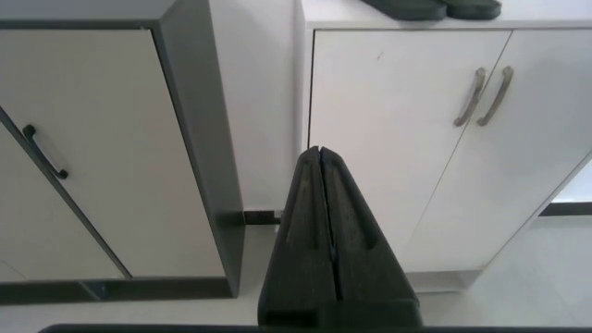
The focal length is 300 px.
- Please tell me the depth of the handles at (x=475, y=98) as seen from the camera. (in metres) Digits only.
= 0.393
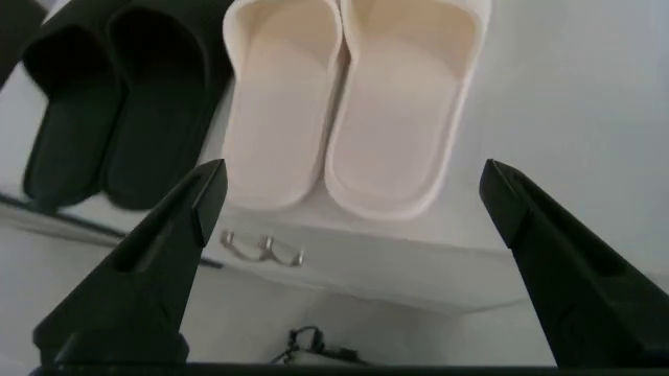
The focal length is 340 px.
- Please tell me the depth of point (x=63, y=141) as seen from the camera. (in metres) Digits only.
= 0.353
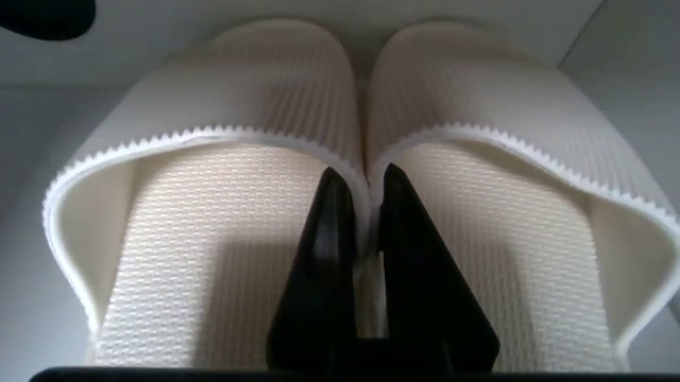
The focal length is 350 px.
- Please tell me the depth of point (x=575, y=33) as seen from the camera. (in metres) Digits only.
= 0.182
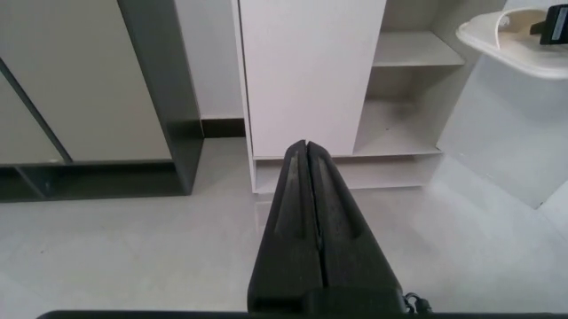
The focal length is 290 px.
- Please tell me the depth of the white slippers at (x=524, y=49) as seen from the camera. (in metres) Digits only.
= 0.344
